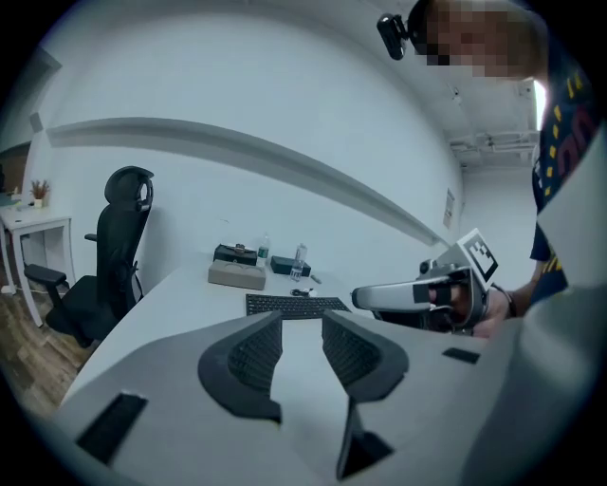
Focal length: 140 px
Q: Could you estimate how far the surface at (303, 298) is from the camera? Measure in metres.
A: 0.590 metres.
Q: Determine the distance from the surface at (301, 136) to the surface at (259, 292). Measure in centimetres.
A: 87.3 centimetres.
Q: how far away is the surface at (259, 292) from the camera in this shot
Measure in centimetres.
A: 58.6 centimetres.
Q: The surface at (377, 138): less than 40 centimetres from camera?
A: No.
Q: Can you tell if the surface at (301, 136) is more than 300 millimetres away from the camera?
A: Yes.
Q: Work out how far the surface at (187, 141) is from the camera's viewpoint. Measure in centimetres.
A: 63.4 centimetres.
